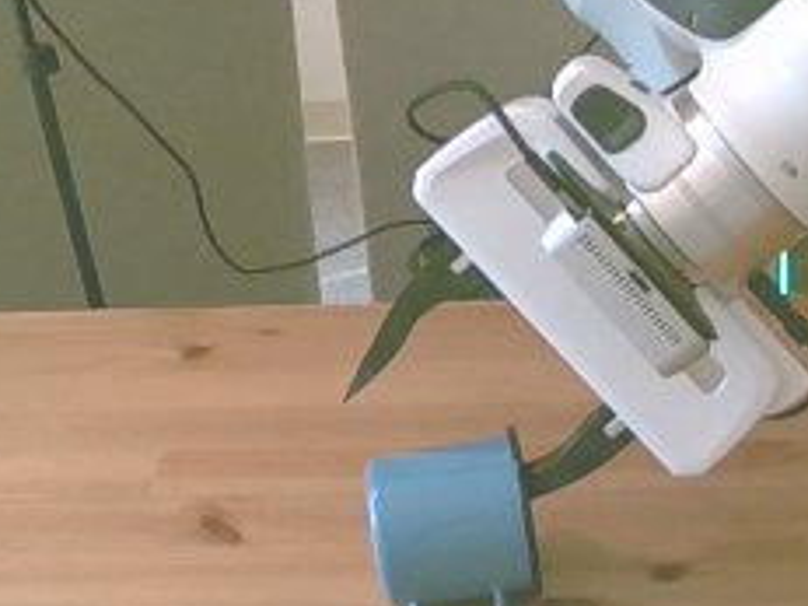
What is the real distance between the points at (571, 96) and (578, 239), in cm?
6.8
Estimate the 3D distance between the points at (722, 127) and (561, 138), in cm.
7.1
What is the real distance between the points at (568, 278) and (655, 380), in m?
0.063
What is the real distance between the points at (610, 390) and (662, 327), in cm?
3.9
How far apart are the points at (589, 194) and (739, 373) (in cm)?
11.0
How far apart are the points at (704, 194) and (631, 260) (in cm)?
4.7
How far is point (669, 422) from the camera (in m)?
0.653
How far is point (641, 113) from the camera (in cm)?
60.4
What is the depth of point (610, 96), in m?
0.601
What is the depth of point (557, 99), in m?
0.600
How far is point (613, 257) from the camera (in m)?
0.635
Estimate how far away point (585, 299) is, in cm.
64.0
